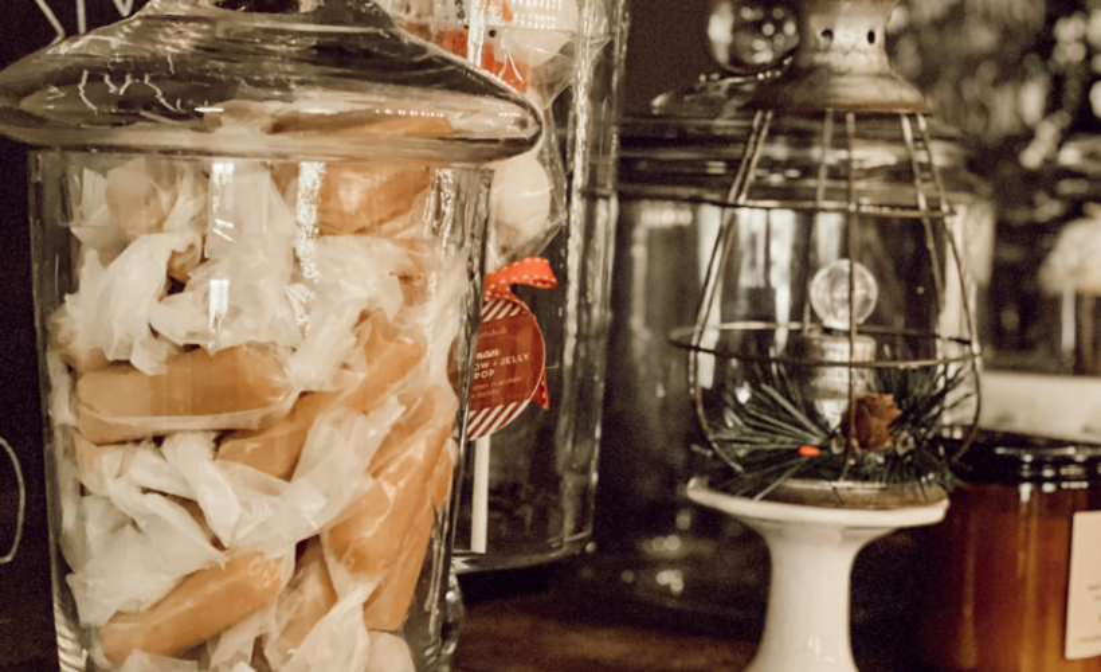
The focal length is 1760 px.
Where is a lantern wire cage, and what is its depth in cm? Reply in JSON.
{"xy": [830, 347], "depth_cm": 67.9}
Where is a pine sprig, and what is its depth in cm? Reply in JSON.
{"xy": [815, 446], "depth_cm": 63.3}
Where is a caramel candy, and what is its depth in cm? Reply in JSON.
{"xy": [179, 395], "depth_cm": 48.4}
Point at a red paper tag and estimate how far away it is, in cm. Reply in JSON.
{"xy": [508, 351], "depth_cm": 62.2}
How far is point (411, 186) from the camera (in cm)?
50.8
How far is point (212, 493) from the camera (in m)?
0.482
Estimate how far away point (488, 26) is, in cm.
60.3
